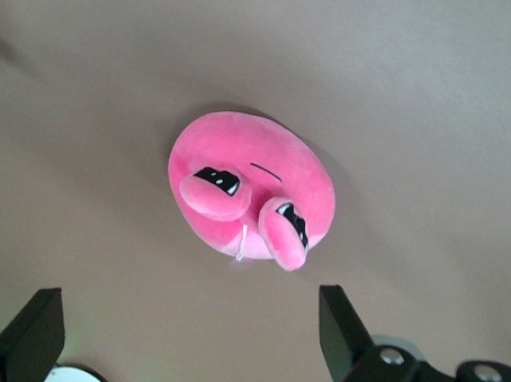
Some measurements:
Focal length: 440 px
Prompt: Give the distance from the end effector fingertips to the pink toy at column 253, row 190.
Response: Something like 24.1cm.

